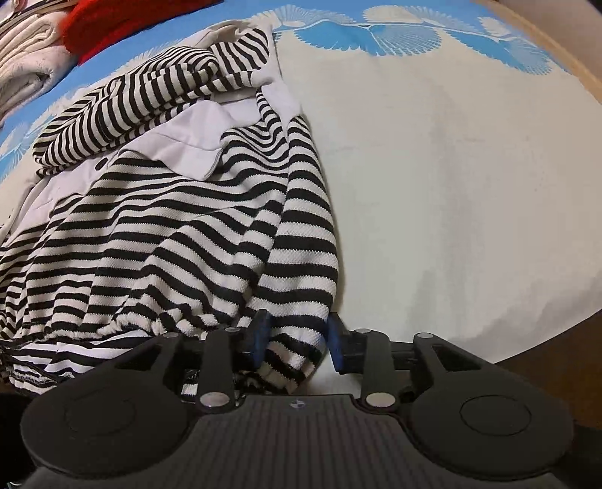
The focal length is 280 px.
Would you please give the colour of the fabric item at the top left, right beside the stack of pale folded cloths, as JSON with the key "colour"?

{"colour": "red"}

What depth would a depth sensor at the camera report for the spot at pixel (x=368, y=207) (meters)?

It's about 0.216 m away.

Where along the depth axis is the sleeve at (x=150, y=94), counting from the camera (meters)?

About 0.261 m.

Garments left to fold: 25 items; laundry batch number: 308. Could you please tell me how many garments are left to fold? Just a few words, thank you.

25 items

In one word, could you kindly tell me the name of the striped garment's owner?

Unknown

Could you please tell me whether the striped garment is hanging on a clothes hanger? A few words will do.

No, it isn't.

